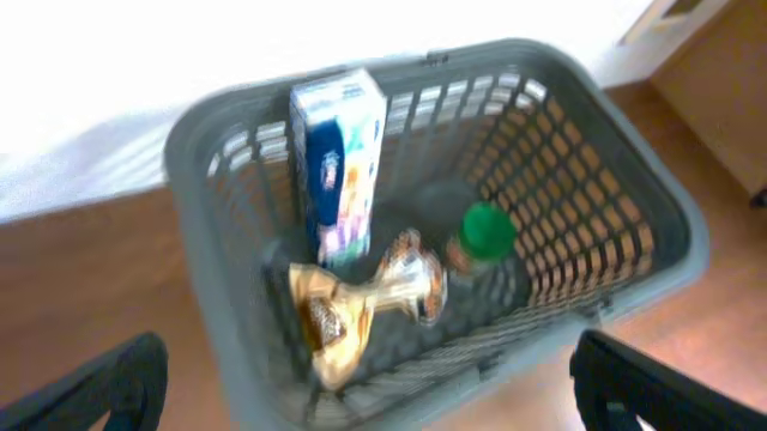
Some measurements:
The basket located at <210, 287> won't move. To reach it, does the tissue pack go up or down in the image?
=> Down.
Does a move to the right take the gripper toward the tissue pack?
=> No.
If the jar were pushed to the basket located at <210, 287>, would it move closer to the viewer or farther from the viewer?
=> Closer.
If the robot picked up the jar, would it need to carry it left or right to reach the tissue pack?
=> Left.
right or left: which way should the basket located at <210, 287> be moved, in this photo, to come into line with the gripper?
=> Right.
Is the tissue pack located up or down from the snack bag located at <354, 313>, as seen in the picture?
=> Up.
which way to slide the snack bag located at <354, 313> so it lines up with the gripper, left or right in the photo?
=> Right.
